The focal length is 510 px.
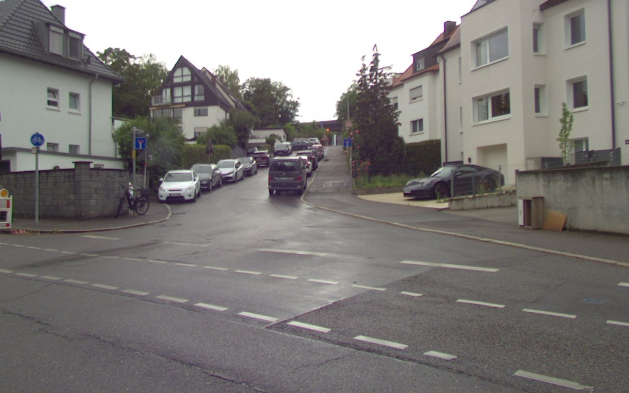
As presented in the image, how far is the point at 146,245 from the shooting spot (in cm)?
1191

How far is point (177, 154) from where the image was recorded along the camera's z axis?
2838 centimetres

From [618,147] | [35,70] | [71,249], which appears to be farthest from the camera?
[35,70]

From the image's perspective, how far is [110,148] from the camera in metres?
29.8

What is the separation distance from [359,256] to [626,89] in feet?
61.5

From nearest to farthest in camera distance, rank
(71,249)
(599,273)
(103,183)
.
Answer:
(599,273) < (71,249) < (103,183)

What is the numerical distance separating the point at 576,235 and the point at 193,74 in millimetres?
61343

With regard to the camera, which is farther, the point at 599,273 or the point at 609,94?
the point at 609,94

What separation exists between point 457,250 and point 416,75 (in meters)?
41.0

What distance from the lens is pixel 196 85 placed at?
2639 inches

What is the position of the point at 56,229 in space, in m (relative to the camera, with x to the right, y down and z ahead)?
(-7.77, 0.98, 14.77)

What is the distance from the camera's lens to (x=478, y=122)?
2937 cm

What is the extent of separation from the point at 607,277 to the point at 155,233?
11.0 m

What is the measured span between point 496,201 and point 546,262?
10.7 m

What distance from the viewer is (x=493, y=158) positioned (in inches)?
1135

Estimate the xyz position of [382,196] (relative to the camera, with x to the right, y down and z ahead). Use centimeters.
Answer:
(329, -1, 2622)

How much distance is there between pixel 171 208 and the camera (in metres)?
23.0

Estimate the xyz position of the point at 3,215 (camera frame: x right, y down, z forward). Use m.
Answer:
(-10.56, 0.67, 16.48)

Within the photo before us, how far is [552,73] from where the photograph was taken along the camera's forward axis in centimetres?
2621

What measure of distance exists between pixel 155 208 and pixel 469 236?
14.2m

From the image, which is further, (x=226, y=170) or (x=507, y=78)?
(x=226, y=170)

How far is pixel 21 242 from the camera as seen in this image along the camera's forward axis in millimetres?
12392

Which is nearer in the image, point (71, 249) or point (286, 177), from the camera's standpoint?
point (71, 249)
